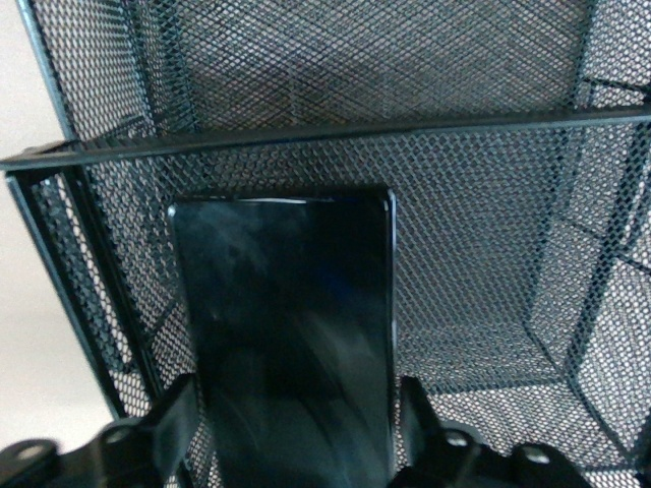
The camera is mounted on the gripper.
Find the gripper displacement, left-right and up-down in the camera view, that aligns it with the long slim black phone near (286, 325).
A. left: 0 cm and down: 3 cm
B. left: 0 cm and up: 3 cm
B
Work out how far the long slim black phone near (286, 325) is from the camera's viewpoint.
A. 14 cm
B. 28 cm
A
